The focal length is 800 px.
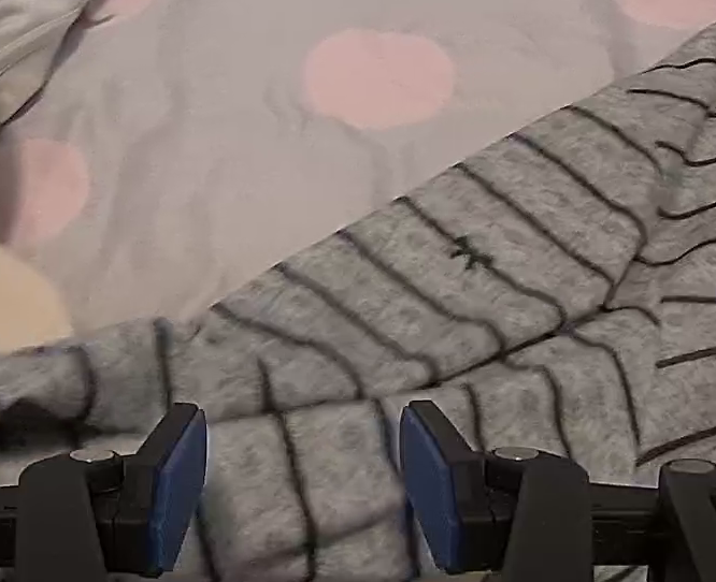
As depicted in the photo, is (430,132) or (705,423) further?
(430,132)

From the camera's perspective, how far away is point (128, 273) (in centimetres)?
32.3

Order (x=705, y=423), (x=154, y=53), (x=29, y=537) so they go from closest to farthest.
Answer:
(x=29, y=537) < (x=705, y=423) < (x=154, y=53)

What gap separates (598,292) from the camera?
0.920ft

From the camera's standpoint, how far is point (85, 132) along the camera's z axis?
0.369 meters

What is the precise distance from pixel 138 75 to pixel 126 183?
0.073m

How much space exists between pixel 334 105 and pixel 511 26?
0.108 metres

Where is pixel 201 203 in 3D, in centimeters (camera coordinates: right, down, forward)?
(-6.8, -3.8, 34.2)

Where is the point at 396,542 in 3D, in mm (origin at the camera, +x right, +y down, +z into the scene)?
(10, 66, 203)

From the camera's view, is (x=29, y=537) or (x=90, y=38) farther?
(x=90, y=38)

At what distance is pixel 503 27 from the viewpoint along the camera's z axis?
1.304ft

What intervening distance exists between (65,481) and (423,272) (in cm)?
19.7

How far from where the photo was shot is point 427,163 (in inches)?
13.69

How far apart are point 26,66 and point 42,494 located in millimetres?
345

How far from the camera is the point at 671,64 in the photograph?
358mm

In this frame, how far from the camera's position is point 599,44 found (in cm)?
38.7

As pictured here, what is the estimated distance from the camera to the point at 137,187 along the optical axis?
1.143ft

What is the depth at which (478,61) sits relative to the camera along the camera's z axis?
38.4cm

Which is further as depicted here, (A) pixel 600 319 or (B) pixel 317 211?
(B) pixel 317 211

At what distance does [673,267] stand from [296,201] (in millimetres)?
159

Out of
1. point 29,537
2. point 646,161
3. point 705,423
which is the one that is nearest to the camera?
point 29,537

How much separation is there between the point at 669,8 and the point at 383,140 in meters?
0.192

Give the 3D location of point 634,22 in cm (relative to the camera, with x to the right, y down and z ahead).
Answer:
(15.1, -14.2, 39.7)
